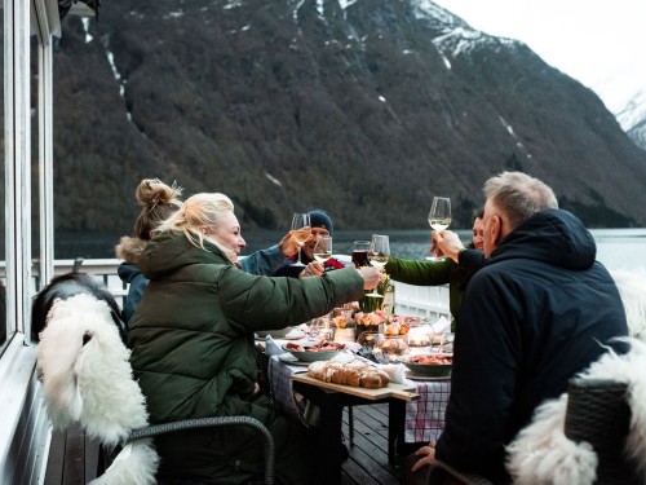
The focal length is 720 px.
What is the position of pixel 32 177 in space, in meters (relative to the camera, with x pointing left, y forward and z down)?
(1.98, 4.94, -0.44)

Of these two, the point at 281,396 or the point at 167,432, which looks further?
the point at 281,396

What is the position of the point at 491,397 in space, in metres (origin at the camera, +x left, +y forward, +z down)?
(-0.39, 1.66, 0.36)

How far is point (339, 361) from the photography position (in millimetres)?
2392

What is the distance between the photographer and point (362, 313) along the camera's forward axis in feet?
9.77

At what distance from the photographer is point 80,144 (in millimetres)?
64801

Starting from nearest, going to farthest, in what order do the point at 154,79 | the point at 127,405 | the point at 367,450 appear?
the point at 127,405 → the point at 367,450 → the point at 154,79

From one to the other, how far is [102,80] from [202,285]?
71.5m

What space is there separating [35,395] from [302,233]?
1.28 metres

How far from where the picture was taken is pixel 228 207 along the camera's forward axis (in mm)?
2545

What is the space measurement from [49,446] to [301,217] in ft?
6.44

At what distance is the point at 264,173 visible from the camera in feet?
250

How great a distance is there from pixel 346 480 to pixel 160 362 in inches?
57.4

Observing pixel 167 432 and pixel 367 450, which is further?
pixel 367 450

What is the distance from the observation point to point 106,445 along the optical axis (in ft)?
7.19

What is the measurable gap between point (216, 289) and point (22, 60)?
1.50 m

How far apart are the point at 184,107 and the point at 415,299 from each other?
70.9 m

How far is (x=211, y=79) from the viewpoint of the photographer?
7962 centimetres

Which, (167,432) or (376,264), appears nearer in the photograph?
(167,432)

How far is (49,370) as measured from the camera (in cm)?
197

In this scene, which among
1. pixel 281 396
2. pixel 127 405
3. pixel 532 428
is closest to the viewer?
pixel 532 428

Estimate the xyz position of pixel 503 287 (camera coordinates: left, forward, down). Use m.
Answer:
(-0.43, 1.68, 0.11)

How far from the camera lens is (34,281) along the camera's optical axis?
18.7 feet
